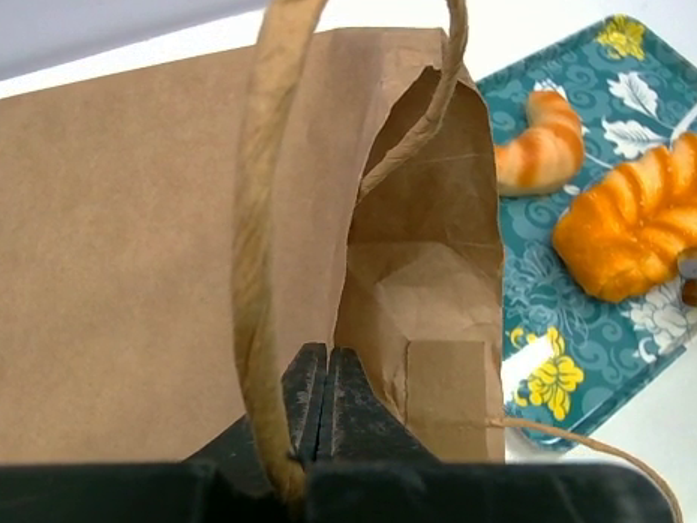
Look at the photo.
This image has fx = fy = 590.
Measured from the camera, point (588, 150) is 49.1 cm away.
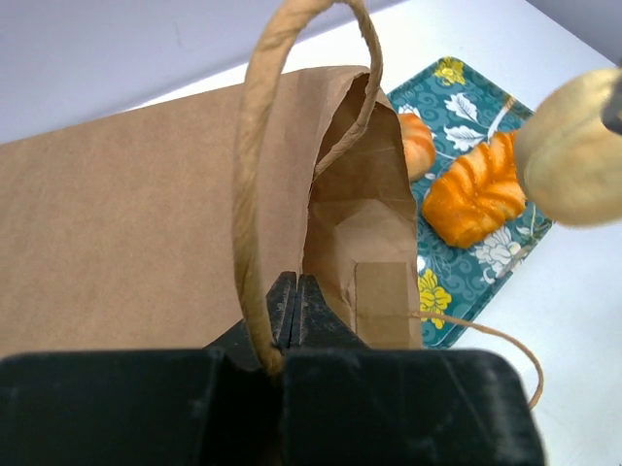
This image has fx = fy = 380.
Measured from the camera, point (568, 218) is 21.4 cm away.
